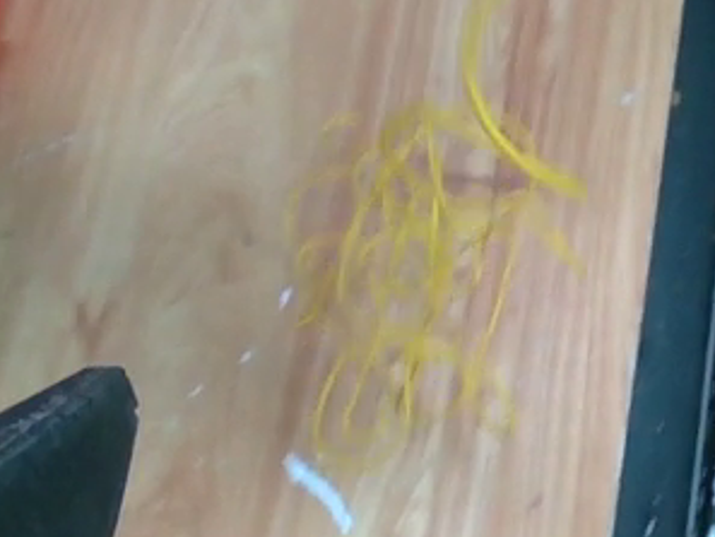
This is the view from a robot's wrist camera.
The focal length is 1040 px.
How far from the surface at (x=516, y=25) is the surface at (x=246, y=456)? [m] Estimated: 0.206 m.
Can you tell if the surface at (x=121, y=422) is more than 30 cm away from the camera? no
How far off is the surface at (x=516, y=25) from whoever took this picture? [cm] Looks like 42.9 cm.
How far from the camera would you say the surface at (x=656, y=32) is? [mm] That's 437 mm.
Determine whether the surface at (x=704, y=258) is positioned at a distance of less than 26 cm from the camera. no
